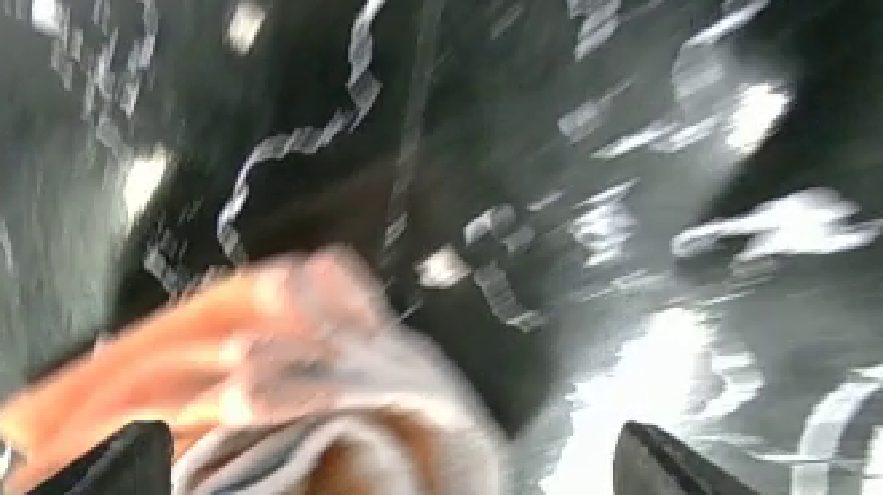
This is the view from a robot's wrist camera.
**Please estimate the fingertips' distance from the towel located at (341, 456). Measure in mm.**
37

